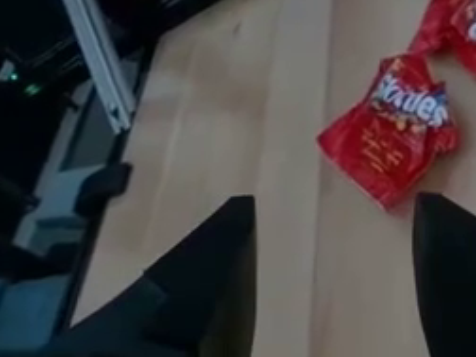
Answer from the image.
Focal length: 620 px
### To pick up the red candy packet at column 384, row 140, how wide is it across? Use centimeters. Roughly is fine.
6

